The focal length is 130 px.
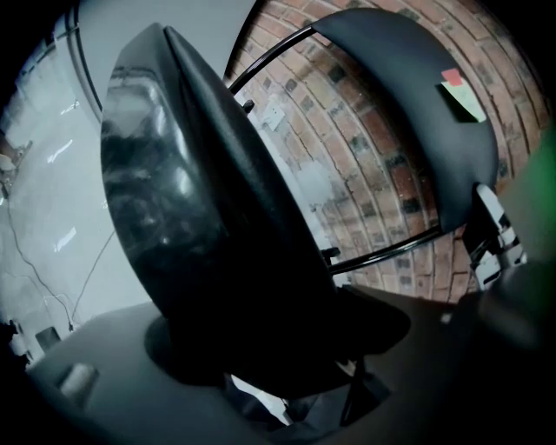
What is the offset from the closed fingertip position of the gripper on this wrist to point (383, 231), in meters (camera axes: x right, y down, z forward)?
(0.286, -0.027, 0.208)

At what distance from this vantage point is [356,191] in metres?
0.329

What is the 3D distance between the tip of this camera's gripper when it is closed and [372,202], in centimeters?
33.0

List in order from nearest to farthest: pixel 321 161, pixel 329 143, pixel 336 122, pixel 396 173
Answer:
pixel 396 173, pixel 336 122, pixel 329 143, pixel 321 161

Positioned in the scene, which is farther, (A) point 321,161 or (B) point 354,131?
(A) point 321,161

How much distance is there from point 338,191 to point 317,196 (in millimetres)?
80

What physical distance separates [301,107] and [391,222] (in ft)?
1.353

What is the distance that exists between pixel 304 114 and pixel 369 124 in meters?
0.186

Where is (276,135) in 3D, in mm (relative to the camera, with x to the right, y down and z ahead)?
(-12, -316, 425)

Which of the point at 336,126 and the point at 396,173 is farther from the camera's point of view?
the point at 336,126

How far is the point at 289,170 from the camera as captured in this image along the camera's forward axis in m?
0.471

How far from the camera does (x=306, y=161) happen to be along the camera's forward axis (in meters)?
0.400

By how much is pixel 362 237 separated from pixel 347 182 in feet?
0.596

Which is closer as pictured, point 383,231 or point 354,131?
point 354,131

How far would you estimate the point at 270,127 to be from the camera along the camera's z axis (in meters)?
0.423

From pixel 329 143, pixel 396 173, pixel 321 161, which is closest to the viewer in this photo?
pixel 396 173

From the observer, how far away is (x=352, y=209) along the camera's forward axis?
36.4cm

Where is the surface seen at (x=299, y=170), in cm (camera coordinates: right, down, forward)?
(6.7, -18.1, 44.0)

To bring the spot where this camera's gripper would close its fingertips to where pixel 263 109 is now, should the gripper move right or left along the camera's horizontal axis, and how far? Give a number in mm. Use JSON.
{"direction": "left", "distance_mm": 69}

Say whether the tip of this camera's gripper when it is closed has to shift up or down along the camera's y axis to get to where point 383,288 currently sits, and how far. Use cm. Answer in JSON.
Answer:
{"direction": "down", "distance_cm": 19.7}

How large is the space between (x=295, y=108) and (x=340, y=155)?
20.0cm

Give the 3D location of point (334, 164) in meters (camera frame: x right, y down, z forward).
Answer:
(0.152, -0.163, 0.339)

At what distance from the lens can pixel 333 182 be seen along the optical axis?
0.368 m

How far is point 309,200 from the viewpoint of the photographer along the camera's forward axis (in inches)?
18.49

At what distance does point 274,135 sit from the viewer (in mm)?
431

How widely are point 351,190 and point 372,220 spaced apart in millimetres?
104

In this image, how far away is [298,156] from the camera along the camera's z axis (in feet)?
1.342
